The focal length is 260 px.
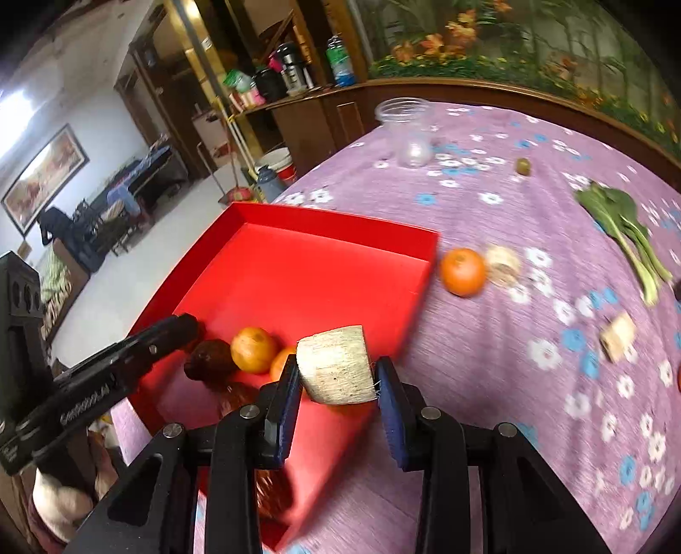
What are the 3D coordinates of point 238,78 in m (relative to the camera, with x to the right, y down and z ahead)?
(-0.657, -1.446, 1.217)

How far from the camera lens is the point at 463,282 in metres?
0.17

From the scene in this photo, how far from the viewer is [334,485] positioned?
12.6 cm

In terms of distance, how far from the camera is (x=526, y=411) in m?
0.12

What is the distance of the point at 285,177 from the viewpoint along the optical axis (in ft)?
5.49

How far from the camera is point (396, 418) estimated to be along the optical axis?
0.08 metres

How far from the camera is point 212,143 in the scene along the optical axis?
3091 mm

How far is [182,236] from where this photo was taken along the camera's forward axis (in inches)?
82.29

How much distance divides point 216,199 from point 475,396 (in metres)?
2.77

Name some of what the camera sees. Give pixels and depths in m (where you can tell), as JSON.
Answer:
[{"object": "purple flowered tabletop", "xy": [490, 341], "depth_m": 0.154}, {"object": "red tray", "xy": [324, 239], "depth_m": 0.245}, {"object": "clear plastic cup", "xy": [407, 132]}, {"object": "pale cut chunk", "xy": [334, 369], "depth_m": 0.104}]

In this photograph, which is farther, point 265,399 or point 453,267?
point 453,267

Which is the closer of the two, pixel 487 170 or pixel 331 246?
pixel 331 246

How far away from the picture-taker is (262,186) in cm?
156.1

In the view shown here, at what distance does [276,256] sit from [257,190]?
165.6 centimetres

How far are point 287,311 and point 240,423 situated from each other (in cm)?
14.0

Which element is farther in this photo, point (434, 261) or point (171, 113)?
point (171, 113)

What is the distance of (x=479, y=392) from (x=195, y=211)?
9.352 ft

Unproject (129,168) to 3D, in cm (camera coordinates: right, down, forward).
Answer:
(-308.0, -187.4, 263.4)
